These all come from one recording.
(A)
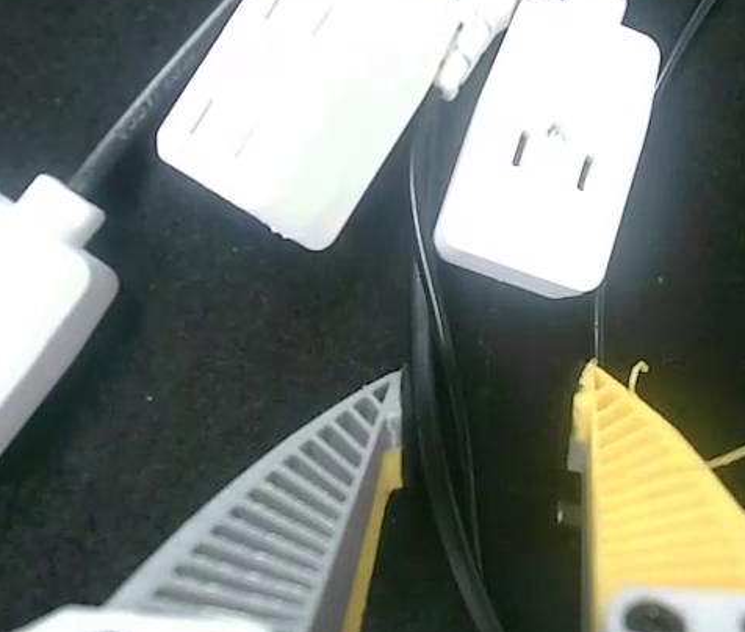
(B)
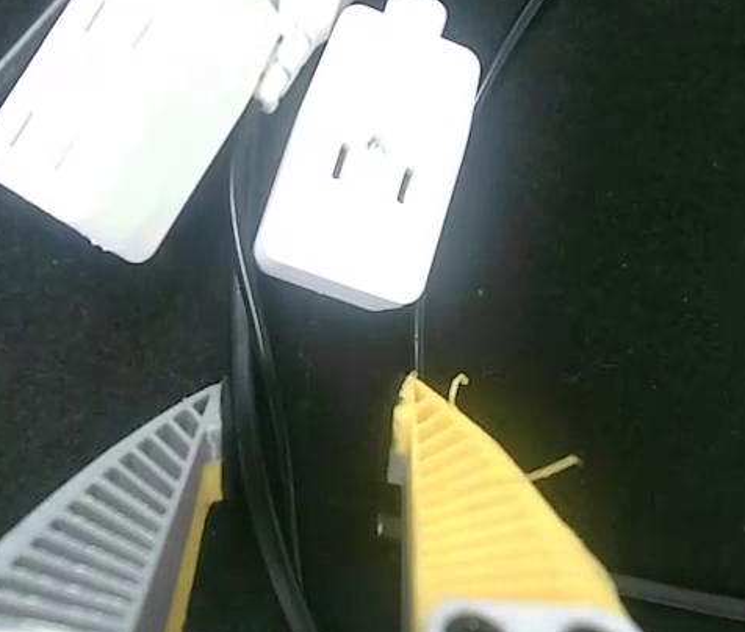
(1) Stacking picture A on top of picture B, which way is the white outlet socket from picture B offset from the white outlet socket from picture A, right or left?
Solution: Left
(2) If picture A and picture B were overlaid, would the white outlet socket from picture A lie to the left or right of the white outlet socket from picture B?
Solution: Right
